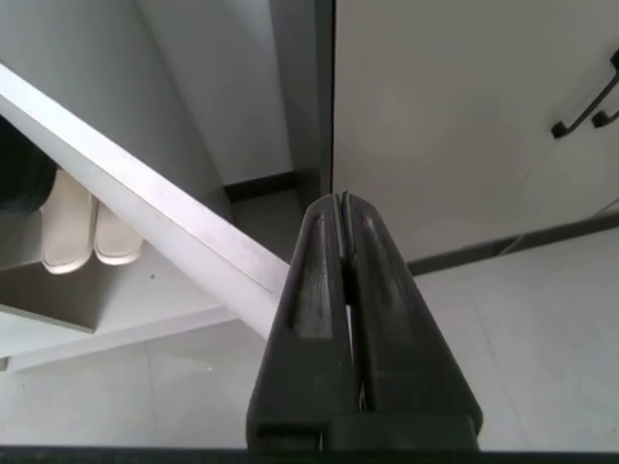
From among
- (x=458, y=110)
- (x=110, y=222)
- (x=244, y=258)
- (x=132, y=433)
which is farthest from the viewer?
(x=132, y=433)

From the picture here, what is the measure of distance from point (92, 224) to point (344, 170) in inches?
16.47

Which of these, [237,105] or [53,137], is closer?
[53,137]

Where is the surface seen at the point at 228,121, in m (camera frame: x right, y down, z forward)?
(-0.153, -0.209, 0.804)

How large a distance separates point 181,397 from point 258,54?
2.415 ft

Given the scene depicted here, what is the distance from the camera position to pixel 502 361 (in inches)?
37.36

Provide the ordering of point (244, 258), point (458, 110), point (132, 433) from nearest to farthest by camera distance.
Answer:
point (244, 258), point (458, 110), point (132, 433)

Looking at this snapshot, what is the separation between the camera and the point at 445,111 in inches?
15.76

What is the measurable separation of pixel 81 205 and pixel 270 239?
48.5cm

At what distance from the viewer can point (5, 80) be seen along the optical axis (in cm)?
18.8

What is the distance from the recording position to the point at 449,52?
32.7 centimetres

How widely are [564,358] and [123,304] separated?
3.148ft

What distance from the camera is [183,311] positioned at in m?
0.852

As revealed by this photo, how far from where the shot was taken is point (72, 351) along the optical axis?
949mm

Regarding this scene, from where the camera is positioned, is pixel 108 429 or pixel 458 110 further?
pixel 108 429

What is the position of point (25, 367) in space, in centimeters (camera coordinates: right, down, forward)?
(-64.8, 31.0, 96.6)

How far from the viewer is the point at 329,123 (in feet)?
1.249

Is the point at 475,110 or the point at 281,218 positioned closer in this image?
the point at 475,110

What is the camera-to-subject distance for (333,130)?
1.280 feet

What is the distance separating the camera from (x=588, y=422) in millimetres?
910

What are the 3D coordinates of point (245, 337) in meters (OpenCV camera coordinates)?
(-0.148, 0.241, 0.979)

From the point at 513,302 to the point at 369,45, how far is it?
859 mm

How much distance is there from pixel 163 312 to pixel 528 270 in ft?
2.710
